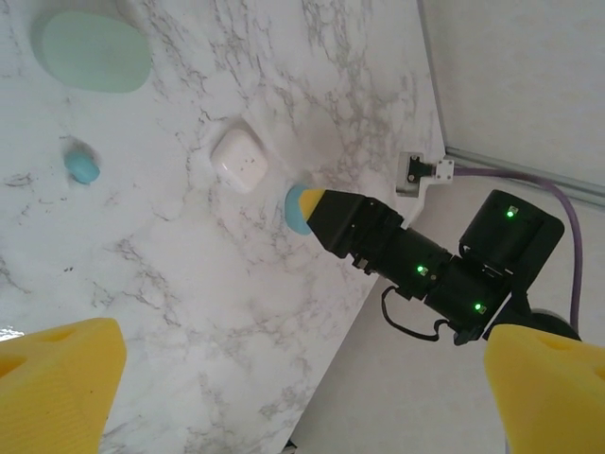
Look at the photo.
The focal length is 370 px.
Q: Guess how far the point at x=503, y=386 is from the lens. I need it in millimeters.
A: 82 millimeters.
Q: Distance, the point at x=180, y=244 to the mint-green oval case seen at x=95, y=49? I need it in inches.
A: 6.8 inches.
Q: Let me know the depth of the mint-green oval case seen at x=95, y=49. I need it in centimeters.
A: 20.2 centimeters.
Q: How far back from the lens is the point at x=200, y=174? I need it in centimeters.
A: 32.1 centimeters.
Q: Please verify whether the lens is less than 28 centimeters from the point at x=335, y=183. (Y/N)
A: N.
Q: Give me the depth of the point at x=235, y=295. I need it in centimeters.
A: 42.3 centimeters.
